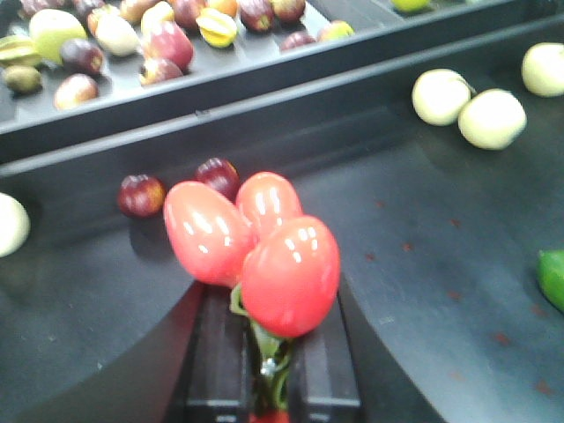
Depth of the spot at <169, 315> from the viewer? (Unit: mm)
about 108 mm

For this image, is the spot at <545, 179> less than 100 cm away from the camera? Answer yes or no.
yes

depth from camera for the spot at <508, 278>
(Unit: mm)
about 488 mm

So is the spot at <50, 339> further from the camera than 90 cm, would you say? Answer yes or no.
no

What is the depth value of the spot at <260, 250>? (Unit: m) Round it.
about 0.09 m

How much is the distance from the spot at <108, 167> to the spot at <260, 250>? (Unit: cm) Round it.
about 62 cm

